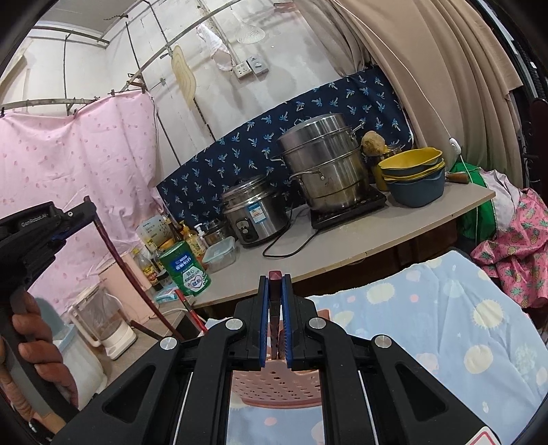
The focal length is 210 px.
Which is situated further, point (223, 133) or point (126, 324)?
point (223, 133)

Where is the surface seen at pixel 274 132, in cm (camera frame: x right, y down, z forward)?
(-0.4, -47.4, 95.8)

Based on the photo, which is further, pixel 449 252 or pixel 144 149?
pixel 144 149

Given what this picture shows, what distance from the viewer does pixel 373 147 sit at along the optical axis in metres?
0.710

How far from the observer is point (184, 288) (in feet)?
2.270

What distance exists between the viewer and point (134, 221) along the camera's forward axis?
98.4cm

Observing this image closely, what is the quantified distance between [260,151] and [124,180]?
29.55 inches

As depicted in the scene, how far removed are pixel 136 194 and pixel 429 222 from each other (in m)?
1.306

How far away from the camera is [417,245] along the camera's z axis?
0.590 m

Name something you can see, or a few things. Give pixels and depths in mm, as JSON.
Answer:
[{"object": "light blue patterned cloth", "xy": [445, 325], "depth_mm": 229}]

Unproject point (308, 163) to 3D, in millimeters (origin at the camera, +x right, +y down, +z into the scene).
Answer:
(107, -217, 660)

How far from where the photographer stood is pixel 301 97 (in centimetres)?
87.5

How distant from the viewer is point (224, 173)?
42.51 inches

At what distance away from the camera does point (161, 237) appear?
109.5 centimetres

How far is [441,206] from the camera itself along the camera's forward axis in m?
0.490

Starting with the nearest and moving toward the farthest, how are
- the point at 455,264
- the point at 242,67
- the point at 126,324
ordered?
the point at 455,264, the point at 126,324, the point at 242,67

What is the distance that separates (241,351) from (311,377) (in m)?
0.193

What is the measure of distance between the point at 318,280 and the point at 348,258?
141 mm
